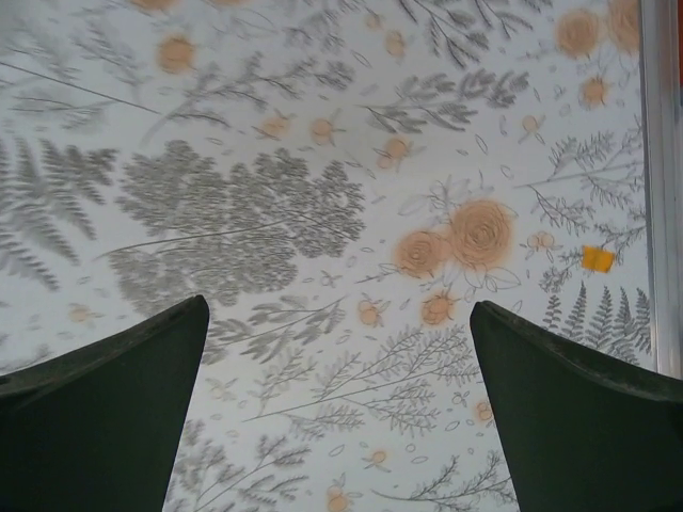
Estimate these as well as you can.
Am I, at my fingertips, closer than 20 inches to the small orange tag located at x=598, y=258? Yes
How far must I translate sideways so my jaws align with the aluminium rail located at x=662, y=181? Right by 8.8 inches
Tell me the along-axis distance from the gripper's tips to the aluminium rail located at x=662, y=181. 5.8 inches
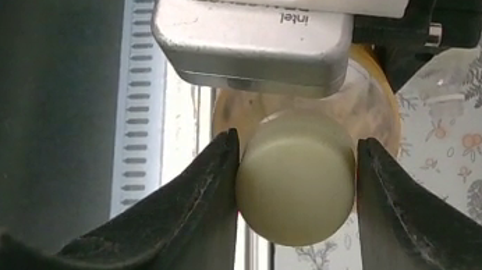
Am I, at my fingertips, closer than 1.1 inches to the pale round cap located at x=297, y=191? Yes
